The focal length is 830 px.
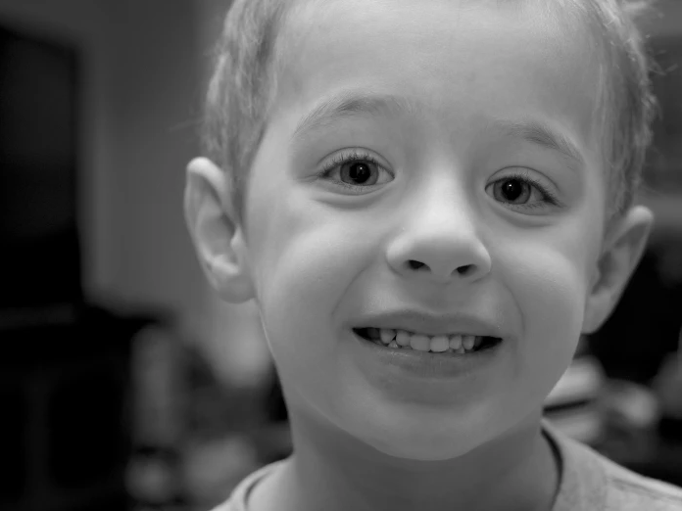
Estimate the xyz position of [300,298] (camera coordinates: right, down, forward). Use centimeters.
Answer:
(-3, 3, 60)

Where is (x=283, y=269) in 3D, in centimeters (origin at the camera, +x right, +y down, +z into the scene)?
(-4, 1, 62)

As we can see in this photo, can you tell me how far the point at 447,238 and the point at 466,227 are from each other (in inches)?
0.8

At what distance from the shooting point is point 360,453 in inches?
26.0

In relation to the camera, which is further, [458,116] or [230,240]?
[230,240]

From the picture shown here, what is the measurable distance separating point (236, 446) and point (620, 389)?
143 cm

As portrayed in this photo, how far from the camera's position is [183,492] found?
302cm

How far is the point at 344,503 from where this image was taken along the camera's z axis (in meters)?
0.68

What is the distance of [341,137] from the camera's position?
2.00 ft

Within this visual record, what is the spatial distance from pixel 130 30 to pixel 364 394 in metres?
3.82

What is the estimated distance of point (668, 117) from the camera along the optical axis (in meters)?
3.54

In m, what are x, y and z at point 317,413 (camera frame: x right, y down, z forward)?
(-0.02, 0.13, 0.67)

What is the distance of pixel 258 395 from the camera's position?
354 cm

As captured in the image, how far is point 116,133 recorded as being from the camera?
13.3ft

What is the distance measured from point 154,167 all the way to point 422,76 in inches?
141

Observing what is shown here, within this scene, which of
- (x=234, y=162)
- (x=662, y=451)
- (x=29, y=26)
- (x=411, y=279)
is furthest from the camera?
(x=29, y=26)

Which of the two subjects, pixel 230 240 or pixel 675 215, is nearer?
pixel 230 240

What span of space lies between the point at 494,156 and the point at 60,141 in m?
2.53

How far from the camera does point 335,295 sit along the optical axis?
0.59 metres

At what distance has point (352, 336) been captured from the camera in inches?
23.4

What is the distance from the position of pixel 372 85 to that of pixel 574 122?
6.2 inches

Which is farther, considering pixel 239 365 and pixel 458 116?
pixel 239 365

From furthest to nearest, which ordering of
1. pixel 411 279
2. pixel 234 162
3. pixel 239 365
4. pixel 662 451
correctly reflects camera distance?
pixel 239 365 > pixel 662 451 > pixel 234 162 > pixel 411 279
